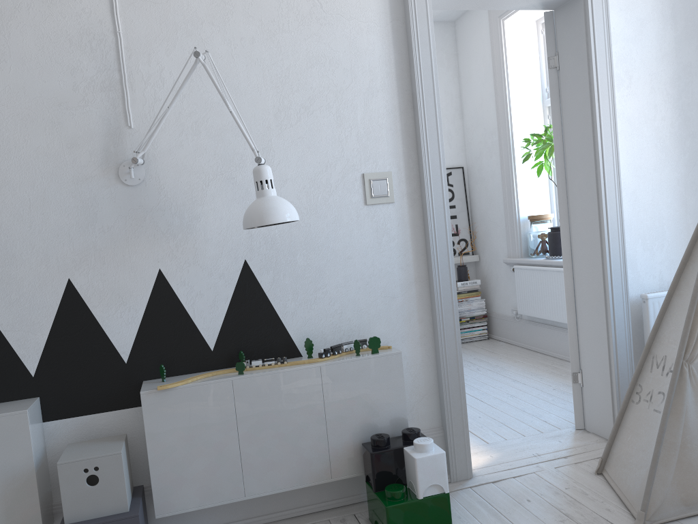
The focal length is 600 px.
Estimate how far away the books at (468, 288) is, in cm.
549.6
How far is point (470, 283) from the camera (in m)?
5.481
